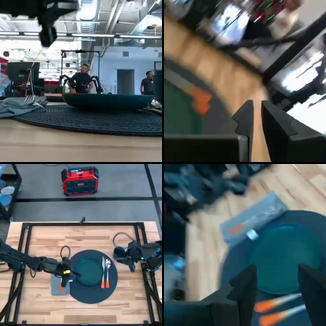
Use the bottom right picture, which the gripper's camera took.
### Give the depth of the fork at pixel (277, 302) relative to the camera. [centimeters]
approximately 35 centimeters

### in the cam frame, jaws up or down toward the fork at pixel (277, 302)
down

